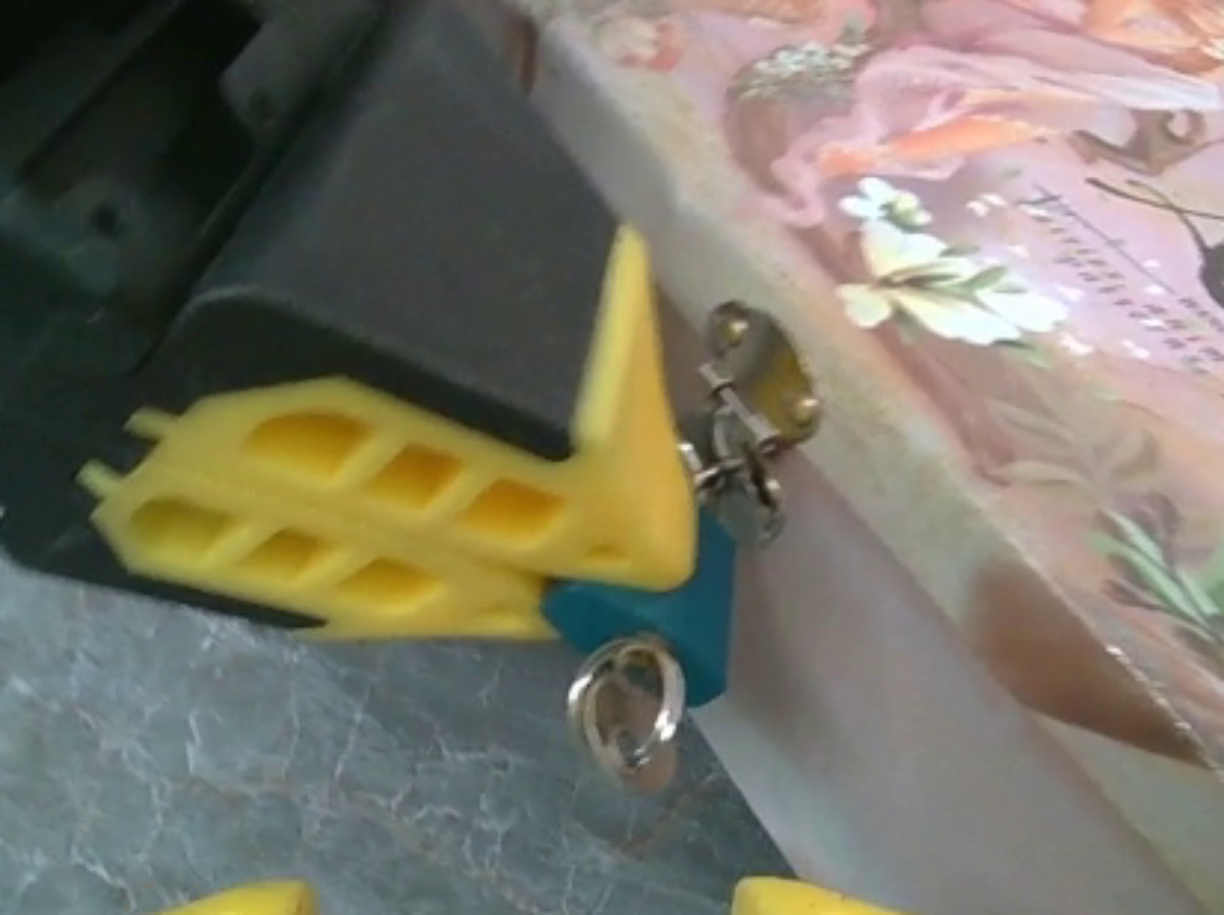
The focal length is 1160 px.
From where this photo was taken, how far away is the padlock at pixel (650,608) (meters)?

0.135 meters

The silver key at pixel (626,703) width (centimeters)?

1.4 centimeters

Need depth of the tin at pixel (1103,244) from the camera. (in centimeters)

17.0 centimeters

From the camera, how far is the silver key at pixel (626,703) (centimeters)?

13.7 centimeters

